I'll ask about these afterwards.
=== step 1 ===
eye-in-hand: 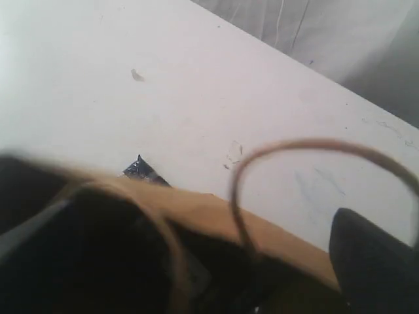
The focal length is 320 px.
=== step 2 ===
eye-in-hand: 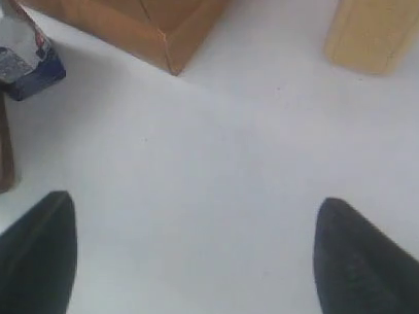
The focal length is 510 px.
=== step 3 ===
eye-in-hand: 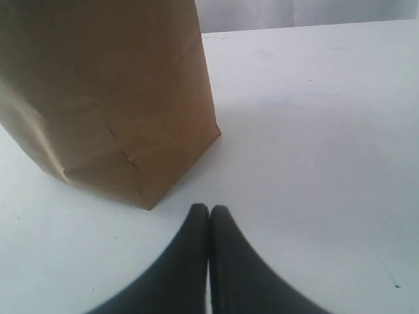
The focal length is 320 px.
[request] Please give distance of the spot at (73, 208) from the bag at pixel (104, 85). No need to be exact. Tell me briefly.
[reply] It's about 18 cm.
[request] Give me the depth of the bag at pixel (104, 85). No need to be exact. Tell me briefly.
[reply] Looks like 25 cm.
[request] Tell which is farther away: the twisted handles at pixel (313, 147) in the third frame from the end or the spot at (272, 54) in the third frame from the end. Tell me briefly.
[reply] the spot at (272, 54) in the third frame from the end
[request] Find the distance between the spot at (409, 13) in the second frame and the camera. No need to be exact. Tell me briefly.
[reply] I'd say 28 cm.
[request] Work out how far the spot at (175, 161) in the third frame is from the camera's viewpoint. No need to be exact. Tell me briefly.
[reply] Close to 35 cm.
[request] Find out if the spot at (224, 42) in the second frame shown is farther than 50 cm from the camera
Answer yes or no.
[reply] no
